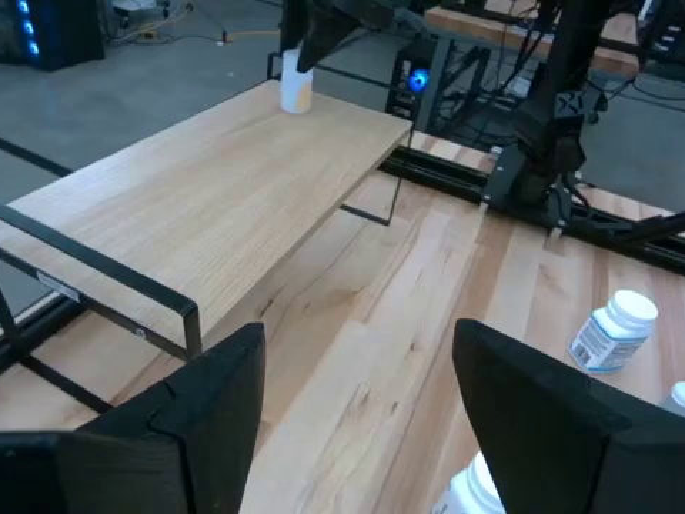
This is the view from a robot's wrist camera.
<question>Would cropping away the left half of the photo leave the white bottle at pixel (x=615, y=330) in it?</question>
<answer>yes</answer>
<question>Is it false that the white bottle at pixel (x=615, y=330) sits left of the photo's centre?</question>
<answer>yes</answer>
